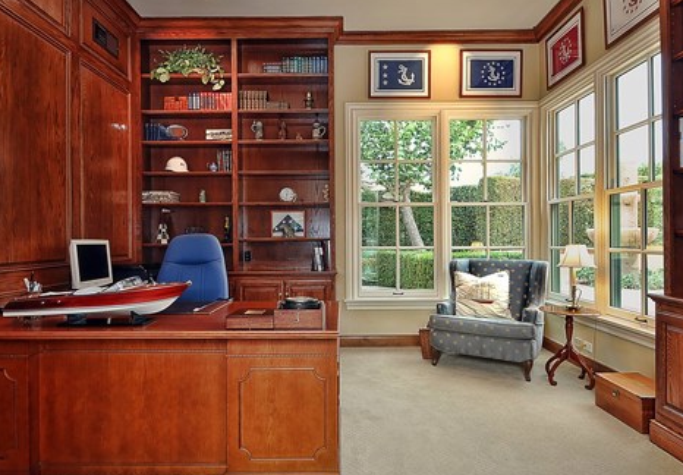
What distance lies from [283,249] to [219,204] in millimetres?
820

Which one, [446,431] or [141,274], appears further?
[141,274]

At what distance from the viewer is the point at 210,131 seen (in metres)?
4.47

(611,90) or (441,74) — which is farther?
(441,74)

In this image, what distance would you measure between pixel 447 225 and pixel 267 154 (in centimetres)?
205

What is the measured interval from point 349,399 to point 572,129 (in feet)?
10.3

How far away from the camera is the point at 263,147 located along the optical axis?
4.64 m

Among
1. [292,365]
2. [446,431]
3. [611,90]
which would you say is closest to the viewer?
[292,365]

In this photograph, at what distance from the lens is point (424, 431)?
2.66 m

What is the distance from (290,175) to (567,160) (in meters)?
2.70

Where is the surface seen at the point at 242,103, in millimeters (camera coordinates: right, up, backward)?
(-997, 1354, -4434)

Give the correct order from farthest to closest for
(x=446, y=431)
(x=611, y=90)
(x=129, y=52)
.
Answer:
(x=129, y=52) > (x=611, y=90) > (x=446, y=431)

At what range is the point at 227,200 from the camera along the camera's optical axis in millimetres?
4658

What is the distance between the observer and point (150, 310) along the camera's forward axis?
226 cm

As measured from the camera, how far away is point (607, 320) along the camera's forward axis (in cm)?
339

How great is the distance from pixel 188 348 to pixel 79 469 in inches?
30.7

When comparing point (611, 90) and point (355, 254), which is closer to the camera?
point (611, 90)

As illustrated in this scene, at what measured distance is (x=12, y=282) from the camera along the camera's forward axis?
2723 mm

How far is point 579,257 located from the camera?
341 cm

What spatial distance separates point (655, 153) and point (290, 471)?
10.1 ft

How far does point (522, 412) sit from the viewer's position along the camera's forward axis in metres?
2.94

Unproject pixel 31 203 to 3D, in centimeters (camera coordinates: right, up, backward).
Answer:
(-200, 23, -288)

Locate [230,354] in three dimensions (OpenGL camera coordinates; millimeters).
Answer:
(-511, -536, -2070)
